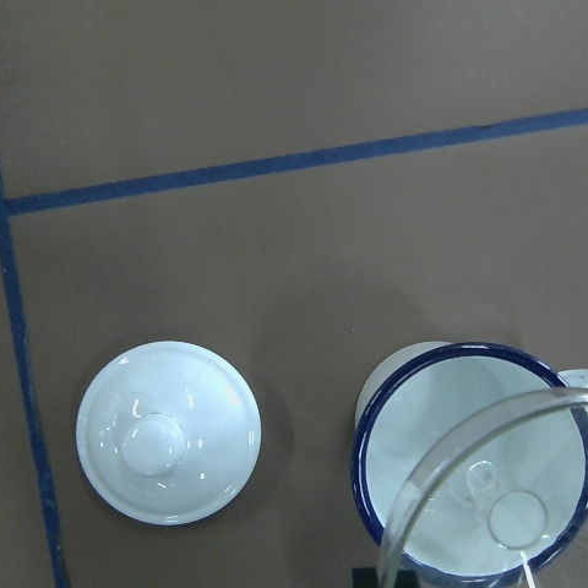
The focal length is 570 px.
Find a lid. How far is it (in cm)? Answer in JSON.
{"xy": [168, 417], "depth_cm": 31.3}
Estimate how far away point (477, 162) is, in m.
0.352
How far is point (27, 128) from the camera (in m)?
0.342
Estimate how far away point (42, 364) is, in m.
0.343
